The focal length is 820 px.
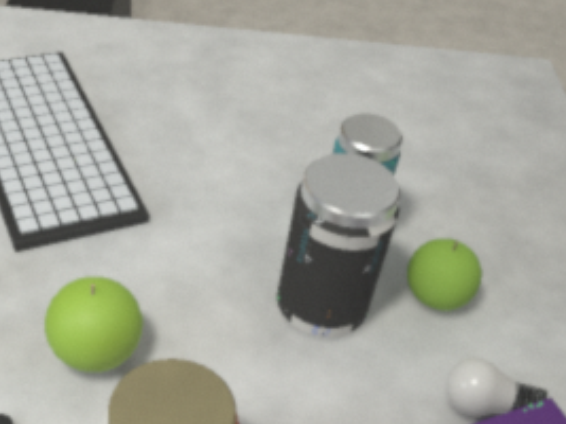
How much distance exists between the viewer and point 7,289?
70.8 centimetres

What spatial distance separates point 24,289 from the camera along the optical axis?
2.332 ft

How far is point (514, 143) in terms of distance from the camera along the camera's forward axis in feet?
3.209

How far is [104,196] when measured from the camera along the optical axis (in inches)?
31.11

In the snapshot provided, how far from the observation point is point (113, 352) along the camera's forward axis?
62.1 cm

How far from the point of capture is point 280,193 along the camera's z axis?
854 millimetres

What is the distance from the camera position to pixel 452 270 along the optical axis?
72.0 cm
